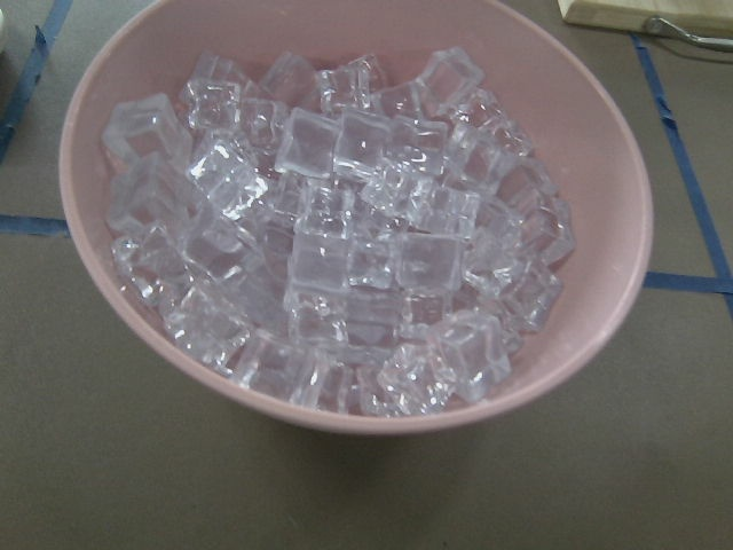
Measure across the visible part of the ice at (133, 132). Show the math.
Actual span ≈ 2.8 cm
Opposite edges: (103, 133), (185, 131)
Span in the image = √((185 − 103)² + (133 − 131)²) = 82 px
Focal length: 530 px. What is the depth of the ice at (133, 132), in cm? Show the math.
Depth = focal length × actual span / span in the image = 530 × 2.8 / 82 = 18.1 cm
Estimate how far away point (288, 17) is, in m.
0.232
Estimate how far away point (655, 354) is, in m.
0.270
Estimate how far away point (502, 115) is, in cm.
24.2
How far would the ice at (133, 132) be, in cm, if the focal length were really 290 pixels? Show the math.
Depth = focal length × actual span / span in the image = 290 × 2.8 / 82 = 9.9 cm
